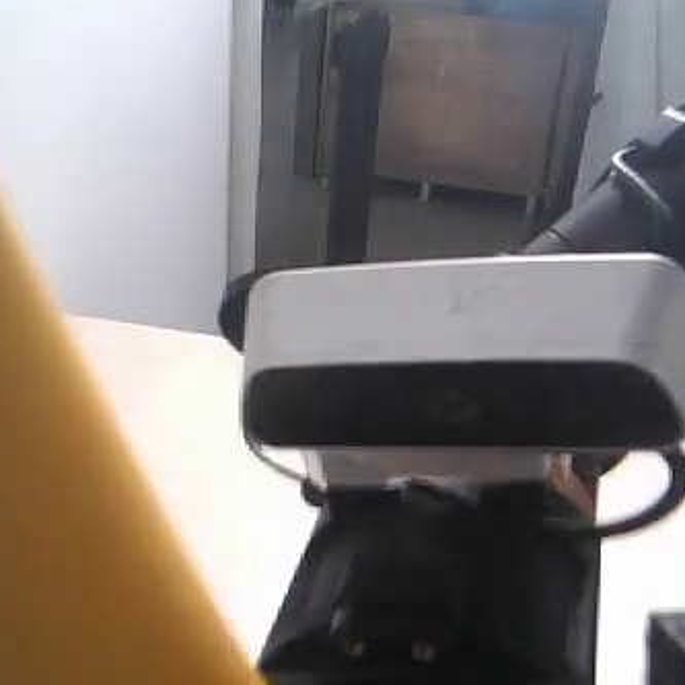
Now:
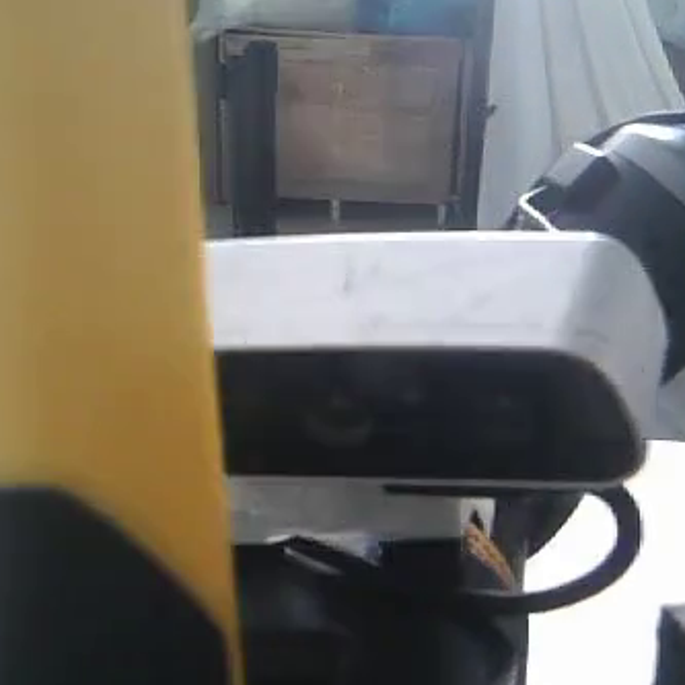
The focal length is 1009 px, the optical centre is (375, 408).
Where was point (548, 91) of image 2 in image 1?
[656, 85]
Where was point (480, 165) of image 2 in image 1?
[579, 155]
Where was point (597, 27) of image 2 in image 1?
out of view
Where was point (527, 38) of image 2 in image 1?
[640, 31]
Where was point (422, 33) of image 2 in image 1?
[531, 22]
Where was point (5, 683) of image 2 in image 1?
on the gripper
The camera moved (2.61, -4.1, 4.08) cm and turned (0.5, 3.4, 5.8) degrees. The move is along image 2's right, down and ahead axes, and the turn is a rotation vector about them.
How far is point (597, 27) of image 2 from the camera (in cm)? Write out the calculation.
In image 1: out of view, so can't triangulate
Estimated depth ≈ 203.8 cm
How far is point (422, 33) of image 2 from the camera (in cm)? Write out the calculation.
In image 1: (531, 22)
Lens distortion: small
With the camera's turn undone = (531, 22) rotated by (-0.5, -3.4, -5.8) degrees = (431, 24)
Parallax in x = 431 - 422 = 9 px, too small to triangulate
Estimated depth ≈ 310.5 cm
